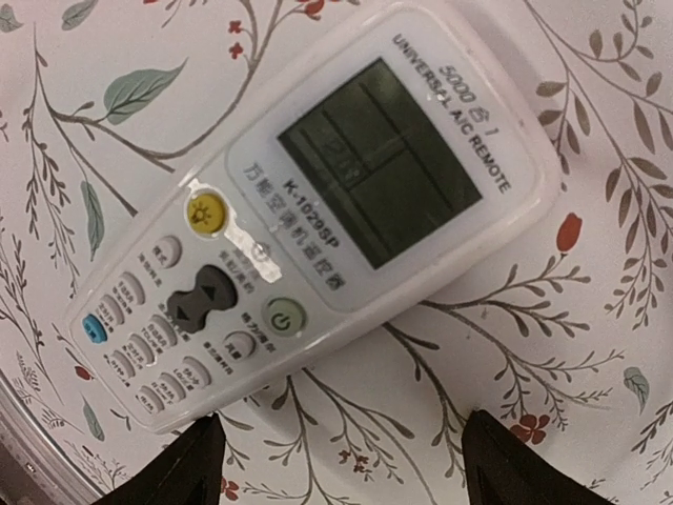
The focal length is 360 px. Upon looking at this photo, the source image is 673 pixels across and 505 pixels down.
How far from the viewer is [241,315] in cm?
7.0

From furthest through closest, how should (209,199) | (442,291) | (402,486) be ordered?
(402,486)
(442,291)
(209,199)

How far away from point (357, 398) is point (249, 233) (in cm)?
6.1

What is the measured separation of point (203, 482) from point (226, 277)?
0.059 metres

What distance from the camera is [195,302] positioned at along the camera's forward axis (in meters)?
0.071

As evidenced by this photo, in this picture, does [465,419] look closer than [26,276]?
Yes

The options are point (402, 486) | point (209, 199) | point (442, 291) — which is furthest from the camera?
point (402, 486)

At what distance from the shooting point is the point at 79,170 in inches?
3.77

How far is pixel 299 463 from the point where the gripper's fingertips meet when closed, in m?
0.032

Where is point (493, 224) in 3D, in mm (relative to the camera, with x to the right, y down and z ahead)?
(26, -4, 57)

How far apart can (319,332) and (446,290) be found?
35mm

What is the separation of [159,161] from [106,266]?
0.032m

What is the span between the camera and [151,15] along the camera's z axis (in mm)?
78

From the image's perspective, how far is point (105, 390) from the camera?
123mm

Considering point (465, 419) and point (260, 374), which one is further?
point (465, 419)

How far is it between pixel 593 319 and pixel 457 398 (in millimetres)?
44

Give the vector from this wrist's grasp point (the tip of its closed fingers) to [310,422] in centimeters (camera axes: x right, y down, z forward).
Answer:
(-1.0, 0.1, 1.1)

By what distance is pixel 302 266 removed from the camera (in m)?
0.065

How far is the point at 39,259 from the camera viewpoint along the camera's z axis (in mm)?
111

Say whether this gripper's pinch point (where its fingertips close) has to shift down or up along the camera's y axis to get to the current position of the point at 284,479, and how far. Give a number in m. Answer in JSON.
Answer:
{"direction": "down", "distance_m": 0.033}

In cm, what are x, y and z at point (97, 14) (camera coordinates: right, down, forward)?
(-7.8, -7.6, 8.0)

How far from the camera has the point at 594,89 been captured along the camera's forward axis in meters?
0.064

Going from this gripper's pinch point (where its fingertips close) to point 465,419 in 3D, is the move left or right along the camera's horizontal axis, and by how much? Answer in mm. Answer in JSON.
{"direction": "right", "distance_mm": 36}

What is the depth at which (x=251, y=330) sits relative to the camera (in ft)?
0.231

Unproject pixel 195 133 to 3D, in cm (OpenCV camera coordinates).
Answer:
(-3.7, -3.1, 8.5)

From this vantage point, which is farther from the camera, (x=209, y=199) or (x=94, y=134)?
(x=94, y=134)

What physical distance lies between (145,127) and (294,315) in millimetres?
69
